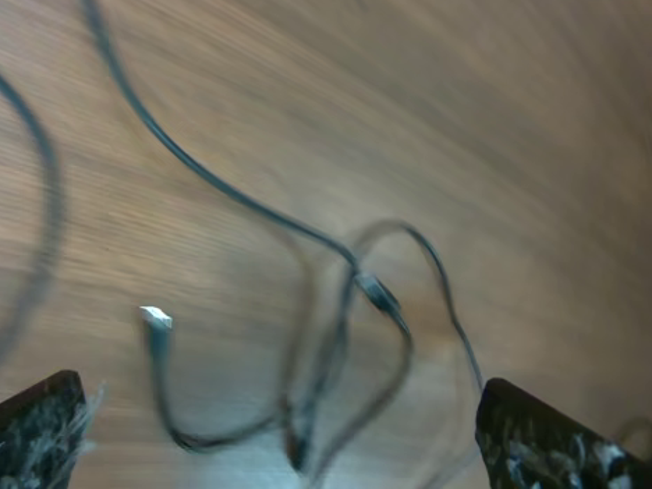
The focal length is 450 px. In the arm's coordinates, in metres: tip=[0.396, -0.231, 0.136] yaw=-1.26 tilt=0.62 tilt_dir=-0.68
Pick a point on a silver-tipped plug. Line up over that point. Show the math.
Silver-tipped plug: at (155, 315)
Spot straight below the gripper: (130, 273)
Offset right in the picture: about 0.012 m
Offset up in the picture: about -0.023 m
Picture right, in the arm's axes = (cos(yaw), sin(yaw)) = (cos(-1.26), sin(-1.26)) = (0.306, -0.952)
Picture up, in the arm's axes = (-sin(yaw), cos(yaw)) = (0.952, 0.306)
Move = offset right * picture right + offset up * picture up = 0.012 * (0.306, -0.952) + (-0.023) * (0.952, 0.306) = (-0.018, -0.018) m
Goal = tip + move = (0.396, -0.231) + (-0.018, -0.018) = (0.378, -0.249) m
Distance to move = sqrt((-0.018)^2 + (-0.018)^2) = 0.025 m
Lined up before the move (within 0.02 m)? 0.025 >= 0.02, so no
